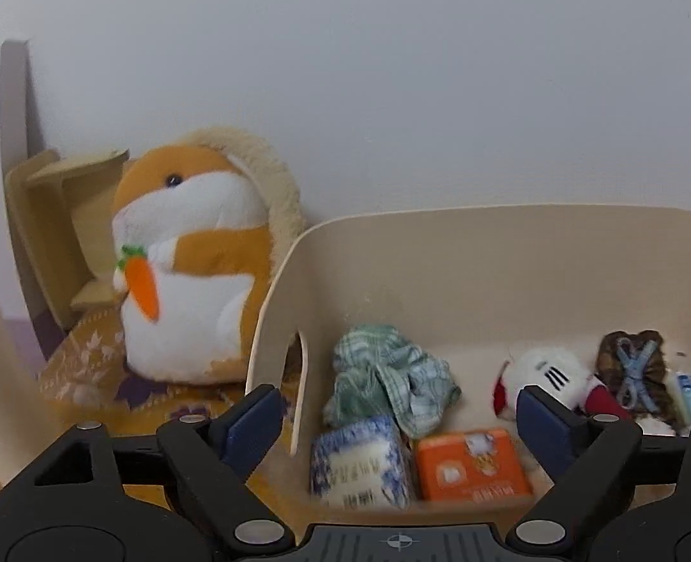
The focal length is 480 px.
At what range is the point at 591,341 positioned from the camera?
1.087 feet

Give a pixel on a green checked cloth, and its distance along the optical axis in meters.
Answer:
[389,382], 0.258 meters

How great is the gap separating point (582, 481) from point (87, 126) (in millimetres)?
517

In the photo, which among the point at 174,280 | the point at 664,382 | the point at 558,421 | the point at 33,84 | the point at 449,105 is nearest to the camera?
the point at 558,421

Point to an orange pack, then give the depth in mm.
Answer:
(472,465), 223 mm

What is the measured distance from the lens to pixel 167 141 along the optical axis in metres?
0.431

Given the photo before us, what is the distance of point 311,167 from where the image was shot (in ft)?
1.403

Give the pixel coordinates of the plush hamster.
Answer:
(191,257)

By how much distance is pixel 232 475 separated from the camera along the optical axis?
0.079 meters

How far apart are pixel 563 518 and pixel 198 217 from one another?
27.3 cm

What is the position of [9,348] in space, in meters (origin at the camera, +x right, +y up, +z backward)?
(-0.195, -0.038, -0.223)

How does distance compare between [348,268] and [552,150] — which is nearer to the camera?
[348,268]

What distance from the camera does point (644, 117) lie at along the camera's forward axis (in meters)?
0.351

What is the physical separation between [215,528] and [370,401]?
19.4 cm

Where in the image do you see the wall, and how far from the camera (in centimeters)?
[402, 53], 36.3 centimeters

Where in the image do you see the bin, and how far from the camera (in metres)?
[498, 245], 0.301 metres

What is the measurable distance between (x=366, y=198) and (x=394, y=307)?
146 millimetres

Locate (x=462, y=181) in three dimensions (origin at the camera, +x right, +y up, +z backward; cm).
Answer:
(10.3, 9.0, -41.4)

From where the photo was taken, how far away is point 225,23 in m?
0.366

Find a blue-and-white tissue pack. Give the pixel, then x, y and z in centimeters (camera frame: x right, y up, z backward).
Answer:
(361, 462), at (0.6, -9.0, -22.6)

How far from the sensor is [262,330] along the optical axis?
20.4cm

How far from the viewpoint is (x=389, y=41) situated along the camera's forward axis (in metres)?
0.359

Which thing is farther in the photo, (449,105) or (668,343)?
(449,105)
